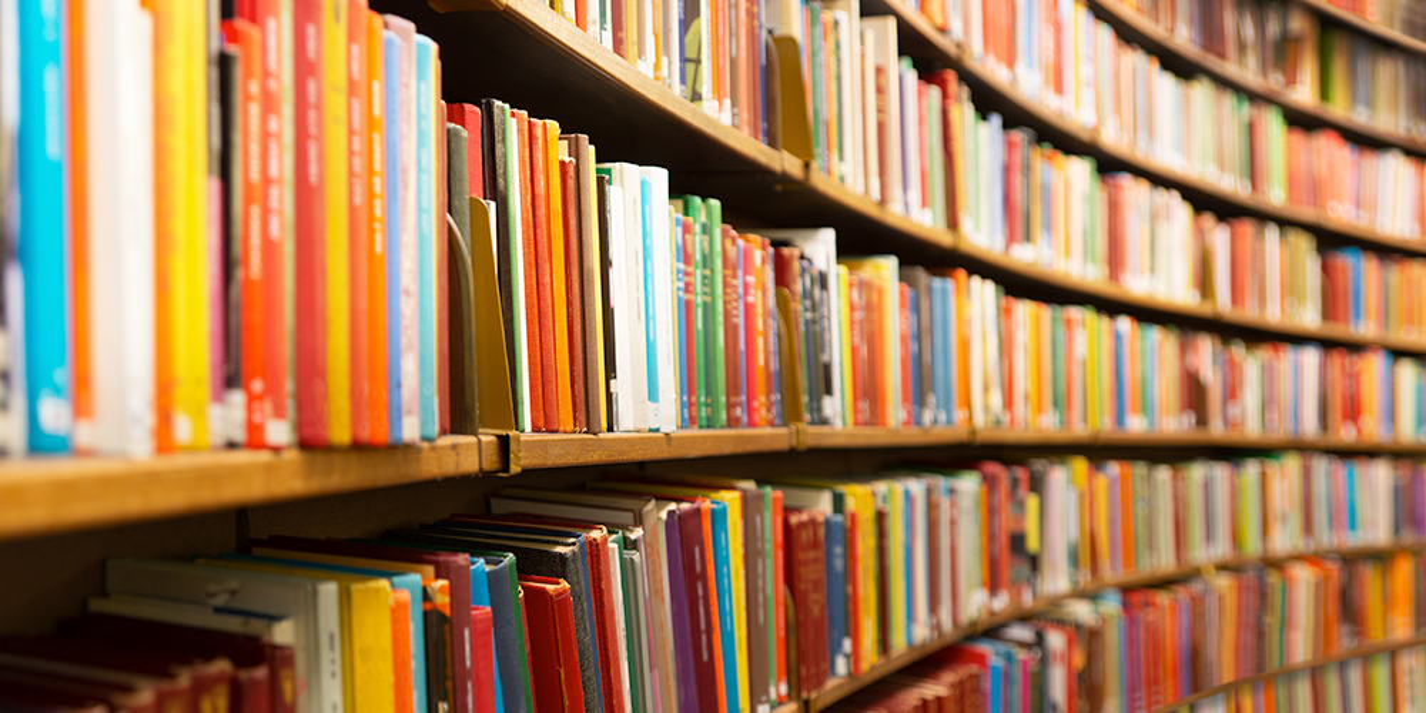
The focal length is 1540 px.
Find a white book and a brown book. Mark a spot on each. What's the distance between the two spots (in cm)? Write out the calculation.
White book: at (662, 297), depth ≈ 116.3 cm
Brown book: at (588, 280), depth ≈ 106.9 cm
Difference across the image ≈ 4.9 cm
Depth difference = 116.3 − 106.9 = 9.4 cm
Straight-line distance = √(difference across the image² + depth difference²) = √(4.9² + 9.4²) = 10.6 cm
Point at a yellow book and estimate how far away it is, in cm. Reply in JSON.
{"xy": [558, 274], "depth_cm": 103.6}
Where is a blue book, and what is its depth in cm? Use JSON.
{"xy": [392, 236], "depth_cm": 83.3}
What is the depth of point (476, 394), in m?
0.927
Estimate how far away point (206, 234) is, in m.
0.714
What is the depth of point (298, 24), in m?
0.775
